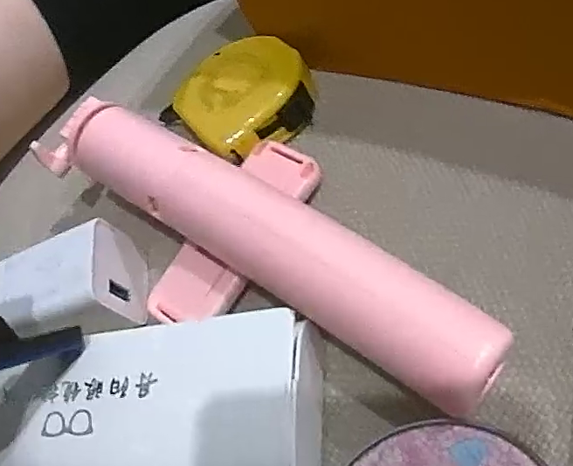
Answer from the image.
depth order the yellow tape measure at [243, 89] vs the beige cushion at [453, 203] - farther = yellow tape measure
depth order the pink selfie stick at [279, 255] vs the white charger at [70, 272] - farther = white charger
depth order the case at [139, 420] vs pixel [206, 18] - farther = pixel [206, 18]
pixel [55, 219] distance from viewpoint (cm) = 27.8
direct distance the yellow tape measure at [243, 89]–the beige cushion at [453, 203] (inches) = 3.5
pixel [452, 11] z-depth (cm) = 20.0
